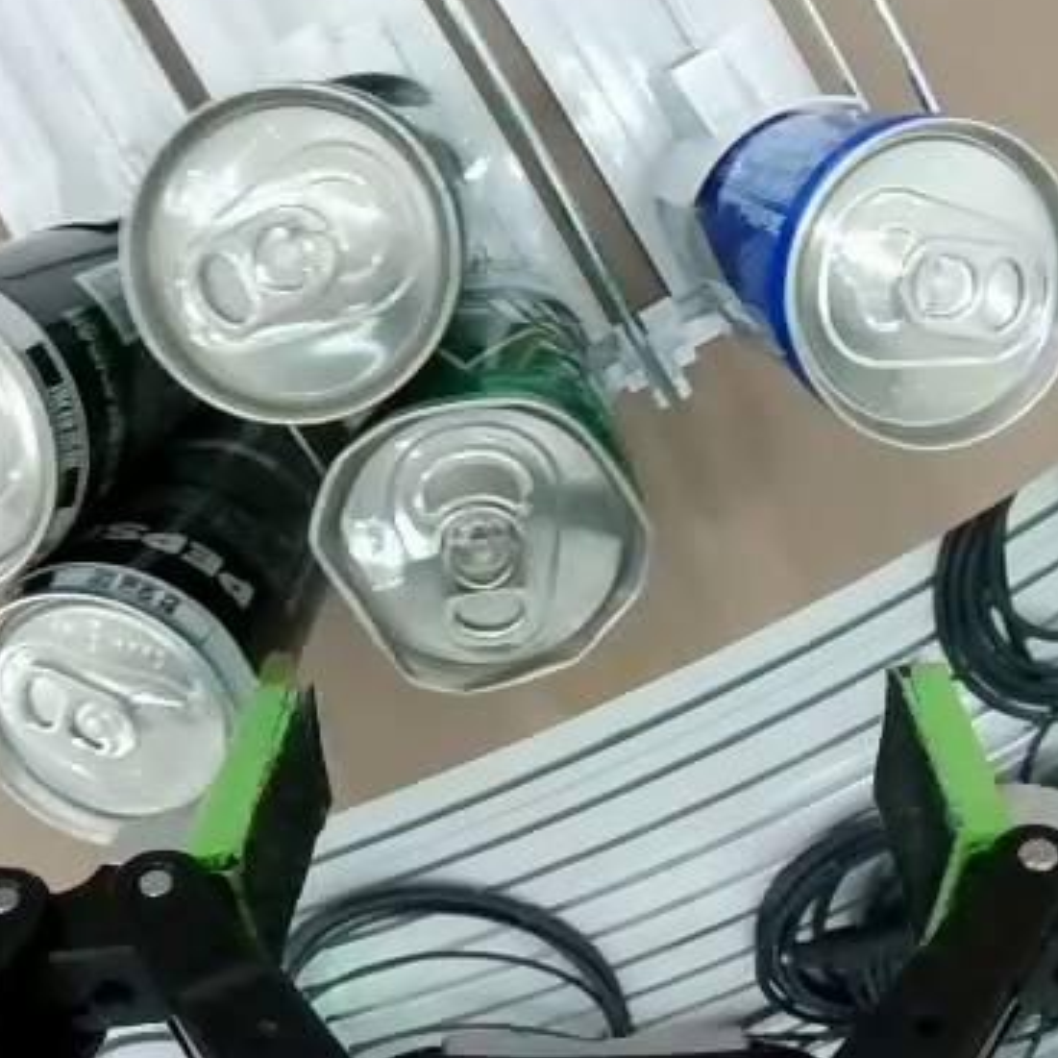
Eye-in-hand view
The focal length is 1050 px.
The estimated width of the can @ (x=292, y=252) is 0.051 meters.
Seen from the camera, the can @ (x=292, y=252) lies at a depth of 0.151 meters.
